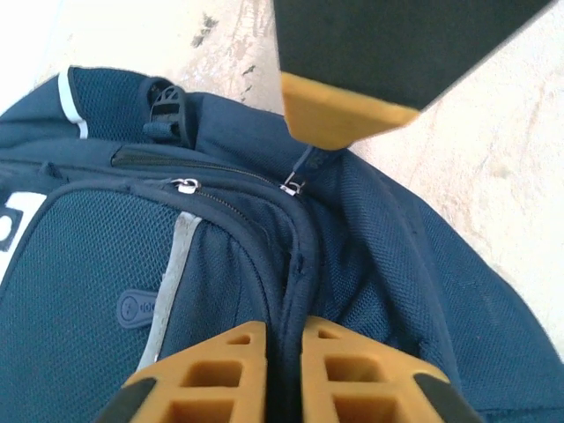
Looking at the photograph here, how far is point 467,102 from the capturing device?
0.17 meters

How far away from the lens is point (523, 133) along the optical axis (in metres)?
0.16

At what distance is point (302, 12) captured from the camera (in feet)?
0.18

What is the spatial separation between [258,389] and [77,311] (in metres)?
0.10

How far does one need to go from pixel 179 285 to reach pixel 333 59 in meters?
0.09

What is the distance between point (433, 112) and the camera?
0.18 meters

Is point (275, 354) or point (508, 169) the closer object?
point (275, 354)

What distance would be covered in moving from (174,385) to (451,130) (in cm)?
17.1

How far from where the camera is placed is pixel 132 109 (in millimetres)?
207

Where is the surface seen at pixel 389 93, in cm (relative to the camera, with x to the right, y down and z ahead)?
(2.1, -2.3, 6.6)

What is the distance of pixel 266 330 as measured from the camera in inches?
3.46

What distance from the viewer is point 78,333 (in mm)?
126

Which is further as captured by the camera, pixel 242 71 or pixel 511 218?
pixel 242 71

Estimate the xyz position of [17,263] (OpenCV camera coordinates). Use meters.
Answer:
(-0.113, 0.023, 0.147)

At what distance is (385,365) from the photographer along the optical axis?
0.224 feet

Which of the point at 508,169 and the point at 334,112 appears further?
the point at 508,169

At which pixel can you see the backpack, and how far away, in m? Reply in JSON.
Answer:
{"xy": [98, 265], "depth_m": 0.132}

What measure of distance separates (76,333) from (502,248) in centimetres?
17.9
